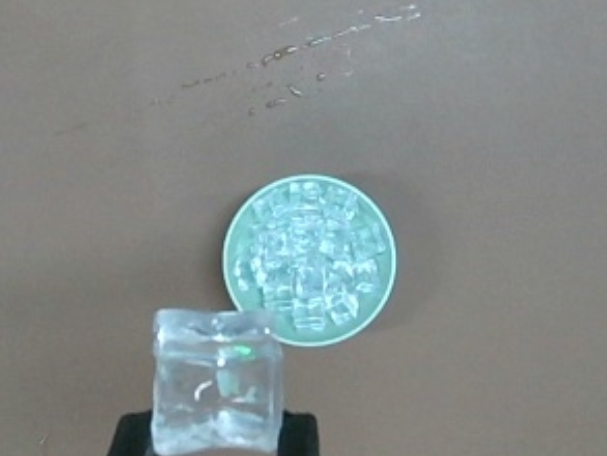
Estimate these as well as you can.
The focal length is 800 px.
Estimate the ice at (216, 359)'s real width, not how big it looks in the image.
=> 2.8 centimetres
